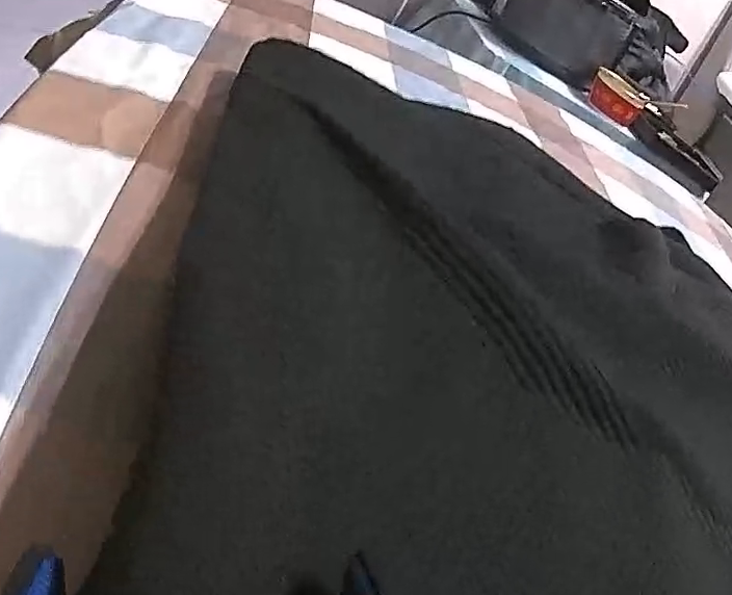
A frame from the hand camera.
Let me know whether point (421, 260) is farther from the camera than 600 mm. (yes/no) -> No
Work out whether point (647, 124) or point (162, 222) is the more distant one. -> point (647, 124)
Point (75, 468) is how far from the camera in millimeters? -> 171 mm from the camera.
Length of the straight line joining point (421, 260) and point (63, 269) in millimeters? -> It's about 151 mm.
